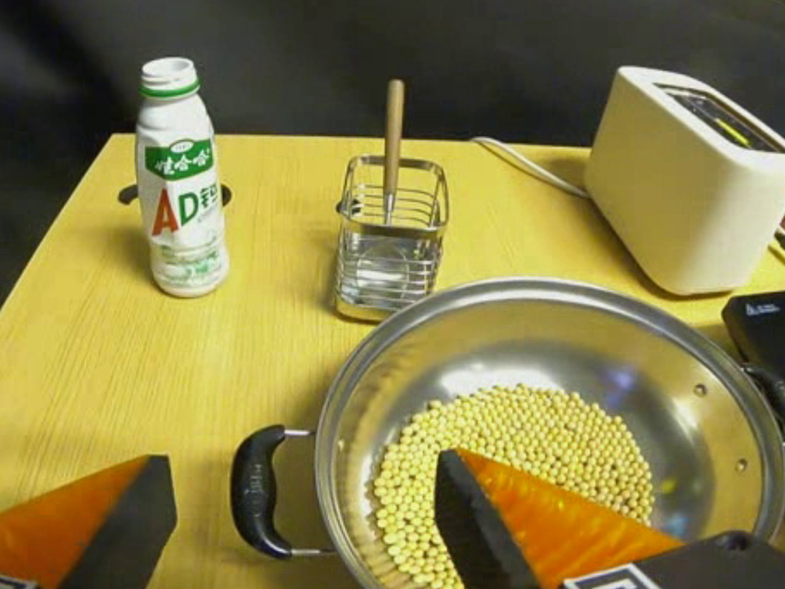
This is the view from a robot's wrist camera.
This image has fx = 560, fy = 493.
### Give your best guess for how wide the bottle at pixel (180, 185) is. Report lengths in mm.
About 56 millimeters.

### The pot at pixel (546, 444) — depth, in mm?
It's 293 millimeters away.

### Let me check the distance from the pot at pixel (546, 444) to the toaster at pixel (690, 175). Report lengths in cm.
The distance is about 28.3 centimeters.

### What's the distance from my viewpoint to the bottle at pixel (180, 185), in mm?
Looks like 358 millimeters.

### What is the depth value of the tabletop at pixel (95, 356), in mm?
Roughly 358 millimeters.

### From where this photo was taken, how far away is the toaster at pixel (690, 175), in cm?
It's roughly 39.4 centimeters from the lens.

